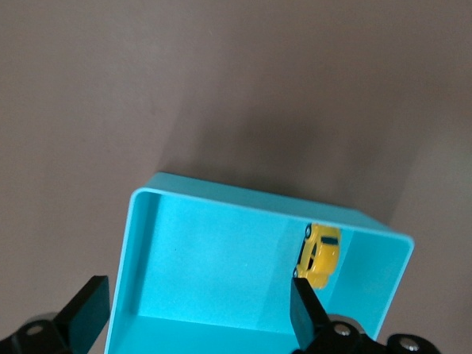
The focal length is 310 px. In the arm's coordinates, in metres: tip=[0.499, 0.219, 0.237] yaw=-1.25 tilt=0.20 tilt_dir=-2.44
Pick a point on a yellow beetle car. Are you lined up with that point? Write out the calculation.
Yellow beetle car: pixel (319, 255)
Spot straight below the gripper: (198, 163)
Gap right in the image: about 0.152 m
Gap up in the image: about -0.116 m
Image right, in the arm's axes = (cos(yaw), sin(yaw)) = (cos(-1.25), sin(-1.25)) = (0.315, -0.949)
Image up, in the arm's axes = (-sin(yaw), cos(yaw)) = (0.949, 0.315)
Move = gap right * image right + gap up * image up = 0.152 * (0.315, -0.949) + (-0.116) * (0.949, 0.315) = (-0.062, -0.181) m
New position = tip + move = (0.499, 0.219) + (-0.062, -0.181) = (0.437, 0.038) m
Length of the move = sqrt((-0.062)^2 + (-0.181)^2) = 0.191 m
Lined up (within 0.02 m)? 0.191 >= 0.02, so no
